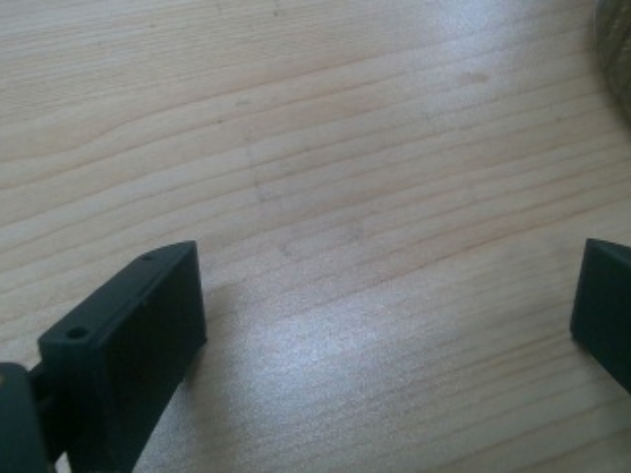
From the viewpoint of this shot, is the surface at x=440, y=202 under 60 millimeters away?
No
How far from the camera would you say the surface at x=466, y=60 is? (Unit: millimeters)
142 millimeters
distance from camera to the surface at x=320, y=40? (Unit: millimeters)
149 millimeters
